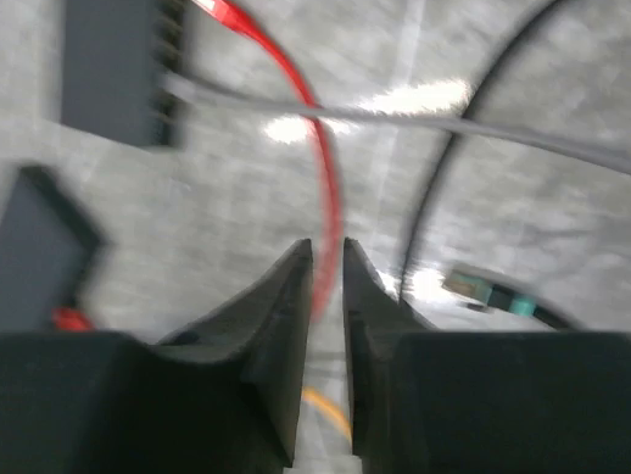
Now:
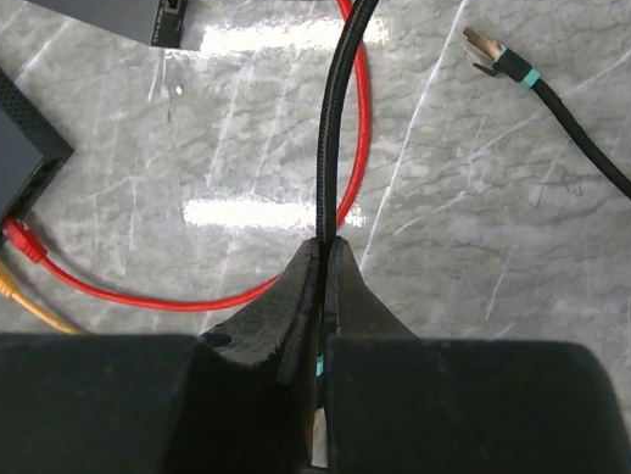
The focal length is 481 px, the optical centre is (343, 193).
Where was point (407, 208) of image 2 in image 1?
hidden
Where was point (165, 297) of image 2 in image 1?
hidden
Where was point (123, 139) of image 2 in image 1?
[152, 235]
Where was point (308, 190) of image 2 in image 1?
hidden
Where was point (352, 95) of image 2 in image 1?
[323, 176]
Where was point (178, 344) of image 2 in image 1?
on the gripper
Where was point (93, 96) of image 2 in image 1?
[128, 200]
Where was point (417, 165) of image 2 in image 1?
[389, 237]
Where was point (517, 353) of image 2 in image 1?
on the gripper
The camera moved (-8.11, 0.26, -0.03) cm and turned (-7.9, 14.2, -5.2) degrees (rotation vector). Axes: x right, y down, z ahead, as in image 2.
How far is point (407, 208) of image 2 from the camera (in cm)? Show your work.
Match in image 1: hidden, so can't triangulate
Depth ≈ 26.9 cm
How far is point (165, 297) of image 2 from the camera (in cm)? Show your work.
Match in image 1: hidden, so can't triangulate
Depth ≈ 32.6 cm
